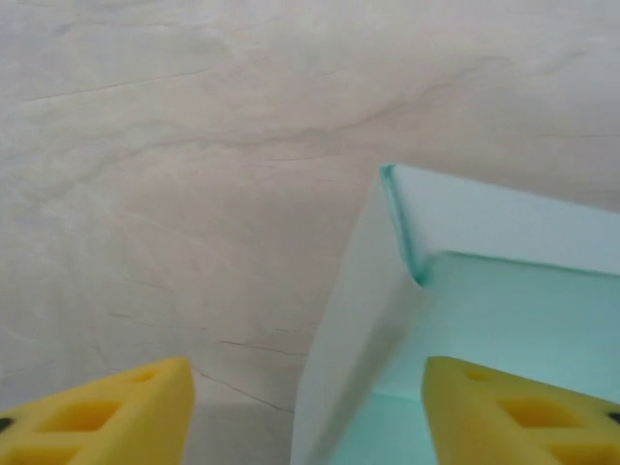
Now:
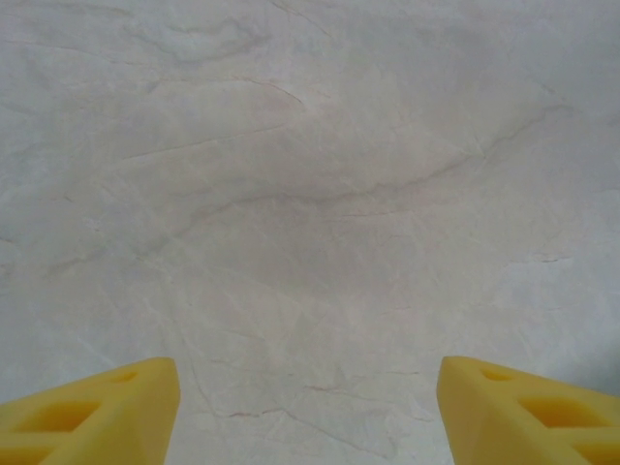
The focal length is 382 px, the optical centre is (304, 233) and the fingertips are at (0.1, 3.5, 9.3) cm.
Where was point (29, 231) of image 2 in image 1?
out of view
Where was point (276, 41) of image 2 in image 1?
out of view
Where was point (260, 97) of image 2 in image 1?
[183, 42]
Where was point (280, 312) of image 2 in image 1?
[195, 261]
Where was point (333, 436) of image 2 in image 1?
[249, 395]
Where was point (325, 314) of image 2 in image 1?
[245, 262]
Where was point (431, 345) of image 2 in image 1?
[363, 293]
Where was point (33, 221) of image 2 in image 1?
out of view
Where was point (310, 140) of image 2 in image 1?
[235, 86]
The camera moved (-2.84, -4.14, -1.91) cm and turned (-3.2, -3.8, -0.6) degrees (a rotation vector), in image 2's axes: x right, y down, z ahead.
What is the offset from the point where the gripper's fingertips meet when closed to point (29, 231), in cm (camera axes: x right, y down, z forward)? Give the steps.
Same point in image 1: out of view, so can't triangulate
Depth by eye ≈ 22.3 cm
Right of the camera ≈ -16.3 cm
Down from the camera ≈ -0.2 cm
From the fingertips = (right, down, depth) - fingertips = (-16.3, -0.2, 22.3) - (0.1, 3.5, 9.3) = (-16.4, -3.7, 13.0) cm
Between the fingers? no
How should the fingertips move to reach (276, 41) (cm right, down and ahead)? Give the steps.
Same point in image 1: out of view, so can't triangulate
Depth by eye ≈ 25.7 cm
Right of the camera ≈ -1.9 cm
Down from the camera ≈ -13.1 cm
From the fingertips = (right, down, depth) - fingertips = (-1.9, -13.1, 25.7) - (0.1, 3.5, 9.3) = (-2.0, -16.6, 16.4) cm
Between the fingers? no
